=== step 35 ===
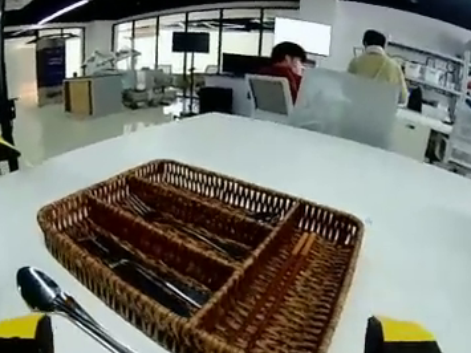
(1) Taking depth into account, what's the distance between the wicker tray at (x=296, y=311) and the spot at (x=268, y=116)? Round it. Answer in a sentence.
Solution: In the real scene, the wicker tray at (x=296, y=311) and the spot at (x=268, y=116) are separated by 2.0m, point to point.
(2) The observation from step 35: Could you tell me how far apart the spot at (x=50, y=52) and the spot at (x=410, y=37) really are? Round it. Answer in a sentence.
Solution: From the spot at (x=50, y=52) to the spot at (x=410, y=37) it is 6.8m.
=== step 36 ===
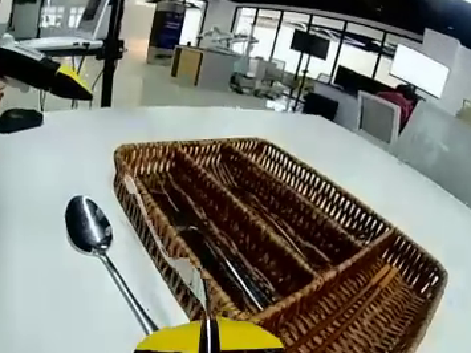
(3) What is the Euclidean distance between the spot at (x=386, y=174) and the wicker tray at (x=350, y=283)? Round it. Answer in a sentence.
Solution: The spot at (x=386, y=174) and the wicker tray at (x=350, y=283) are 0.5m apart.
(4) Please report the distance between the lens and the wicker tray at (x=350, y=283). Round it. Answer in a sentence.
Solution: The estimated depth of the wicker tray at (x=350, y=283) from the camera is 0.3m.
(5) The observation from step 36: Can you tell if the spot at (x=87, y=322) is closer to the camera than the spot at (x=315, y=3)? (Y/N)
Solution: Y
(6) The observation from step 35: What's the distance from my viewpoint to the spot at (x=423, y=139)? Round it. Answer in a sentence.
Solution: From the look of it, the spot at (x=423, y=139) is 2.5m from the camera.
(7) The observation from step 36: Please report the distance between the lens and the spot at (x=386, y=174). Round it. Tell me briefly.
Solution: Measured from the camera, the spot at (x=386, y=174) is 0.7m away.
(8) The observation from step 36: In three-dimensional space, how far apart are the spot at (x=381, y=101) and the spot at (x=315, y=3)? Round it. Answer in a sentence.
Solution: The segment joining the spot at (x=381, y=101) and the spot at (x=315, y=3) has a length of 4.3m.
